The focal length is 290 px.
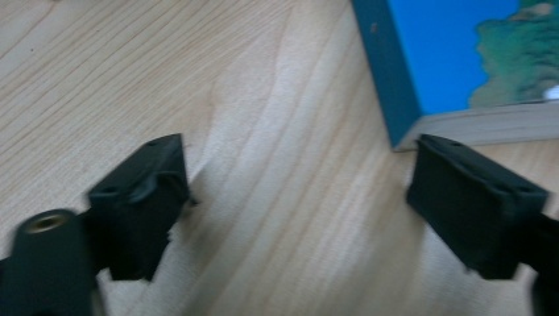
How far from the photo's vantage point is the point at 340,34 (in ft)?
0.42

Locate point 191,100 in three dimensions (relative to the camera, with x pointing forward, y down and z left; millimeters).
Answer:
(115, -23, 35)

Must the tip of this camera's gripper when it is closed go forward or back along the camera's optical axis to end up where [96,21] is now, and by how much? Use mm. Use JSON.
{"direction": "forward", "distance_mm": 20}

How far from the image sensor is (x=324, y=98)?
0.381 feet

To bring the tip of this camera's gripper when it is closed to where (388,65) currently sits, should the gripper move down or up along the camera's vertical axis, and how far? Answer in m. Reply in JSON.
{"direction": "up", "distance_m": 0.036}

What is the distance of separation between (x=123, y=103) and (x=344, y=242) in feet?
0.33

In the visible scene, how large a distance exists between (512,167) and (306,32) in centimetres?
9.9

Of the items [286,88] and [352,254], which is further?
[286,88]

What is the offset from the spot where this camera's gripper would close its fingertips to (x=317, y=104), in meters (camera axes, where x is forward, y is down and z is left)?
(0.003, -0.023, -0.005)

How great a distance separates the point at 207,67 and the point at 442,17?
9.0cm

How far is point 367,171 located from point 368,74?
0.04 metres

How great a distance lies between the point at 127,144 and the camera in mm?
108

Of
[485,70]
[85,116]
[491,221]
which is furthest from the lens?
[85,116]

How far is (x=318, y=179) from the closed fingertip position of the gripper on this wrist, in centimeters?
1.1

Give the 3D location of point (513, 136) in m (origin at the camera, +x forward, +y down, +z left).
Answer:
(0.103, -0.008, -0.085)

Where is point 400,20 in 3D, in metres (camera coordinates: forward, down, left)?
(0.094, -0.046, -0.040)

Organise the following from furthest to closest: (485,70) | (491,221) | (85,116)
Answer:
(85,116) > (485,70) > (491,221)

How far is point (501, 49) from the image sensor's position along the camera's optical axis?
0.09m

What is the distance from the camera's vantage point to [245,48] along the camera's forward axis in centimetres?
12.6

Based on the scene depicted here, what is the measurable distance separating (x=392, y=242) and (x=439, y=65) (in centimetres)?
5.9

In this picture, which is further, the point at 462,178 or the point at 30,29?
the point at 30,29

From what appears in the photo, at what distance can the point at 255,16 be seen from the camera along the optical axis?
0.13 metres

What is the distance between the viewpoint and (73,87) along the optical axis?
0.12m

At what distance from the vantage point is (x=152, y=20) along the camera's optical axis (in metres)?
0.13

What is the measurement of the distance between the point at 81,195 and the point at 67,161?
0.01 m

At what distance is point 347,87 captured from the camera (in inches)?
4.65

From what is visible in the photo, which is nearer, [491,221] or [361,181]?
[491,221]
